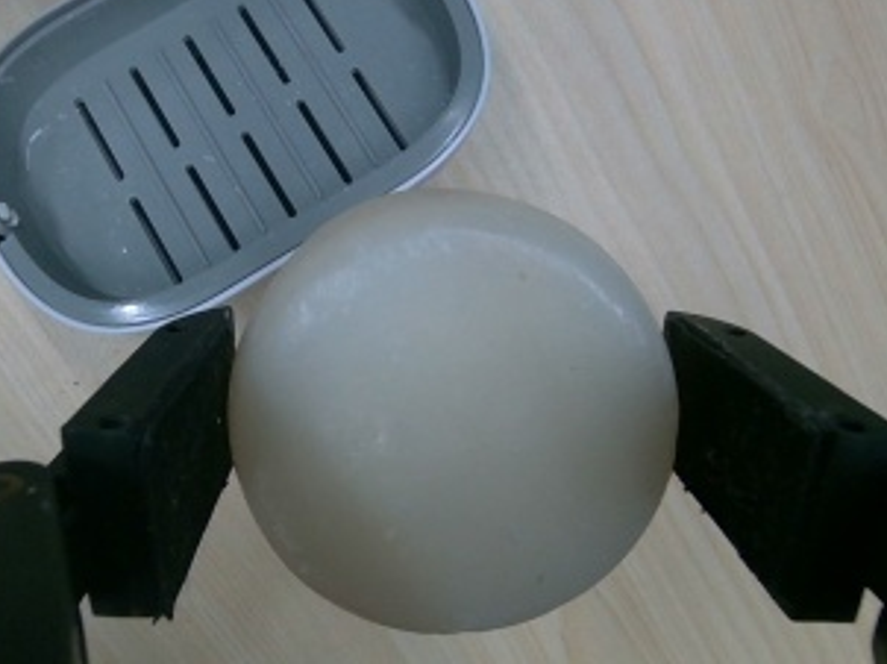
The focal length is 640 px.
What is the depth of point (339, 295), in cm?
7.6
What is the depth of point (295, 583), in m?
0.22
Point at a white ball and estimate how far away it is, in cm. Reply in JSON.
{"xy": [456, 406], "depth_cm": 7.6}
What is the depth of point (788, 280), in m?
0.23
